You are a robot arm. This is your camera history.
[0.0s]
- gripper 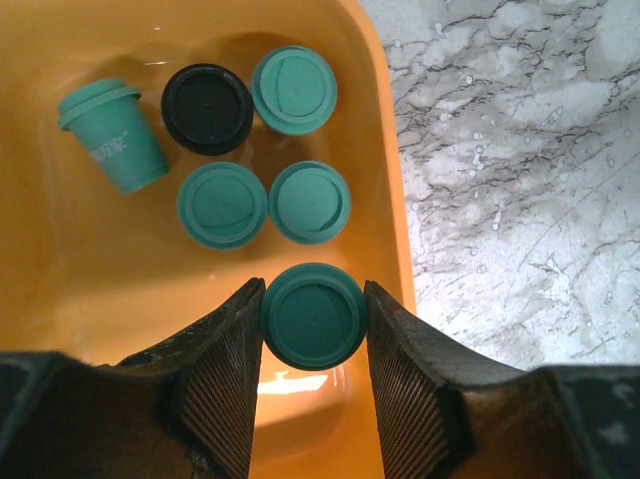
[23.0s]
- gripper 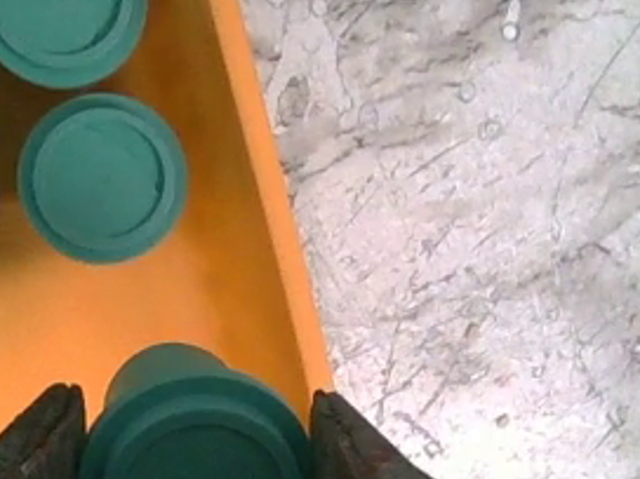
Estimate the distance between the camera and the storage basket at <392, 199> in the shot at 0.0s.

15.0 centimeters

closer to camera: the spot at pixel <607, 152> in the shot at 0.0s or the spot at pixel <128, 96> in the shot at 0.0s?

the spot at pixel <128, 96> in the shot at 0.0s

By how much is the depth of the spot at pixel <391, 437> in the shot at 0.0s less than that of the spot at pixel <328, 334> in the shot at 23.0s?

16.2 centimeters

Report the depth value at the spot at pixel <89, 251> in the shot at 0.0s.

18.6 centimeters

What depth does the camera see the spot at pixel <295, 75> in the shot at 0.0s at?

15.9 centimeters

